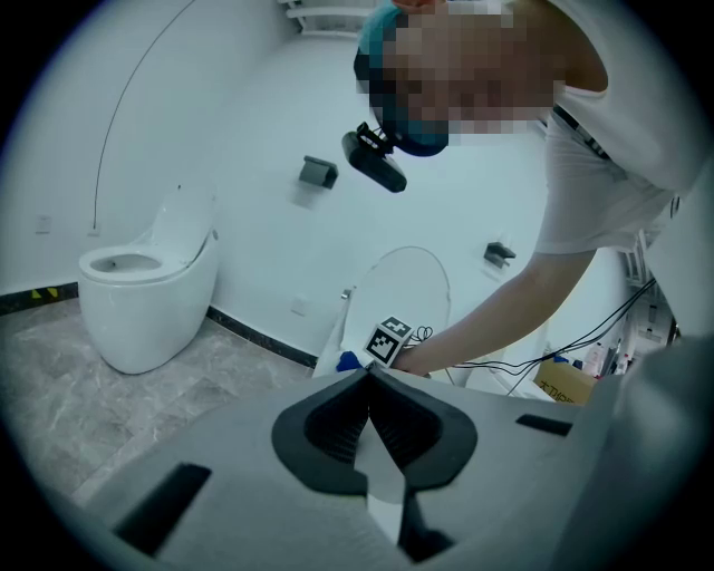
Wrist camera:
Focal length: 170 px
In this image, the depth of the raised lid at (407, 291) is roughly 575 mm.
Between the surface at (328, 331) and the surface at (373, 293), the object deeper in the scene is the surface at (328, 331).
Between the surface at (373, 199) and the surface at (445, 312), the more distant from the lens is the surface at (373, 199).
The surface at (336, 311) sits 913 mm from the camera.
